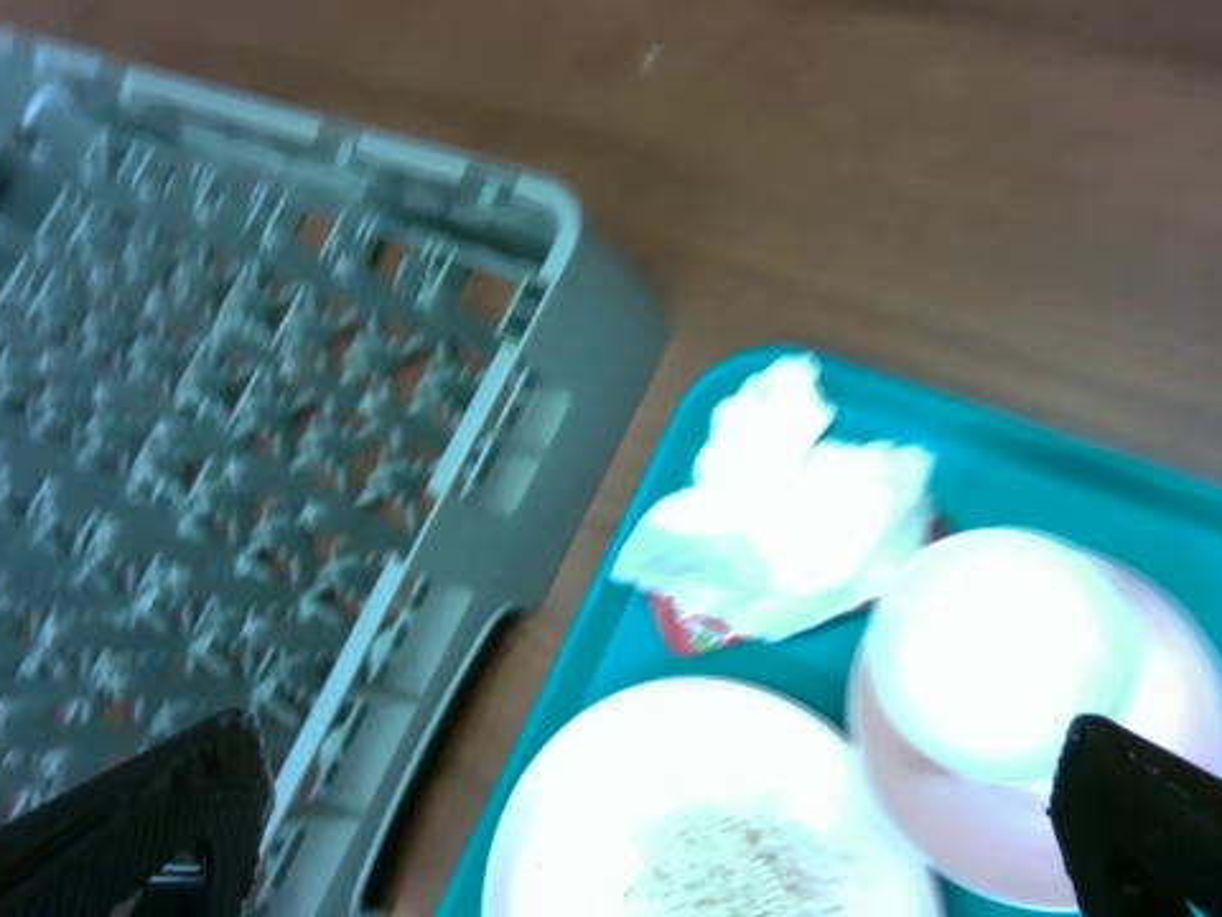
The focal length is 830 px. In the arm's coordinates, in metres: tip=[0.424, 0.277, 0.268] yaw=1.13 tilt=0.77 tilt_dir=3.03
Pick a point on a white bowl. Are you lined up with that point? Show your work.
White bowl: pixel (683, 742)
Going straight down, the gripper lands at: (844, 724)
Error right in the image ≈ -0.072 m
Error up in the image ≈ -0.009 m
Image right, in the arm's axes = (cos(yaw), sin(yaw)) = (cos(1.13), sin(1.13)) = (0.427, 0.904)
Image up, in the arm's axes = (-sin(yaw), cos(yaw)) = (-0.904, 0.427)
Move = error right × image right + error up × image up = -0.072 × (0.427, 0.904) + (-0.009) × (-0.904, 0.427) = (-0.023, -0.069) m
Target = tip + move = (0.424, 0.277) + (-0.023, -0.069) = (0.401, 0.208) m
Length of the move = √((-0.023)² + (-0.069)²) = 0.073 m
Lined up (within 0.02 m)? 0.073 ≥ 0.02, so no
